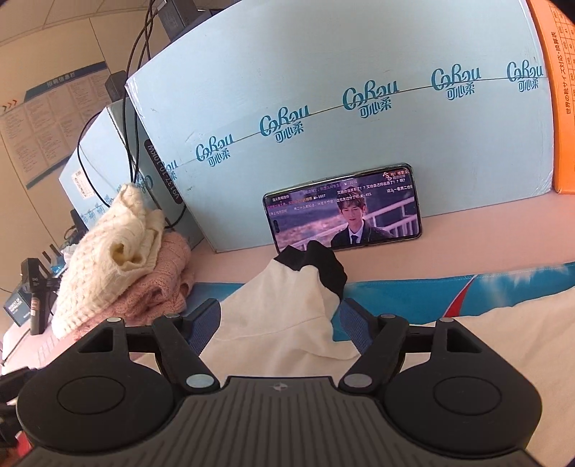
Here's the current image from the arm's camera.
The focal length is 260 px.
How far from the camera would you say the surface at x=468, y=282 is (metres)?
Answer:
about 0.176 m
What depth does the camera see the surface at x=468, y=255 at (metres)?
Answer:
about 0.198 m
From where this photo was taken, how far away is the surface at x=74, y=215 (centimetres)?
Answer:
about 67.8 cm
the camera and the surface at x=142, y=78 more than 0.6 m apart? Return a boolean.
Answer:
false
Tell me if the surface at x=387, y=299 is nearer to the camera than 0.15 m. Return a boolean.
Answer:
false
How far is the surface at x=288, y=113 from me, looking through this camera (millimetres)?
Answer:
about 244 mm
